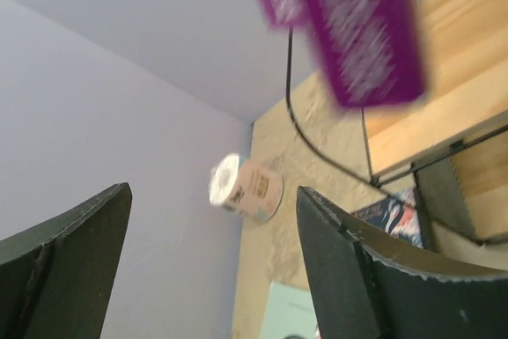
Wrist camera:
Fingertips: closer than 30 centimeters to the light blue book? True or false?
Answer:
false
